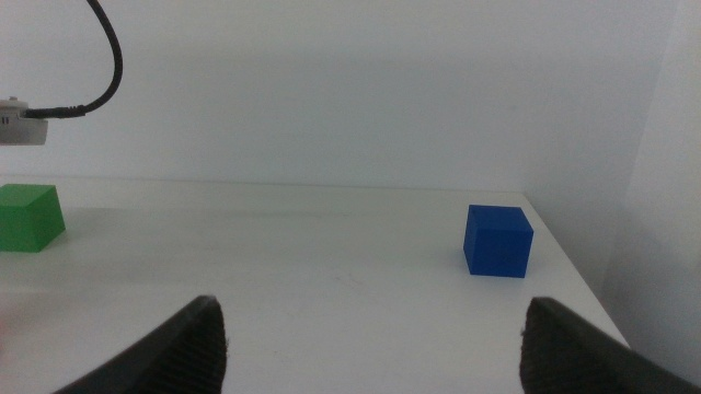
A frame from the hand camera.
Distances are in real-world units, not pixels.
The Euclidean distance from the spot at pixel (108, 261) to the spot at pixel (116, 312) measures 9.0cm.
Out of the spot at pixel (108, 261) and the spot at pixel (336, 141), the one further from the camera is the spot at pixel (336, 141).
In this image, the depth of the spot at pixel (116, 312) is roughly 41.1cm.
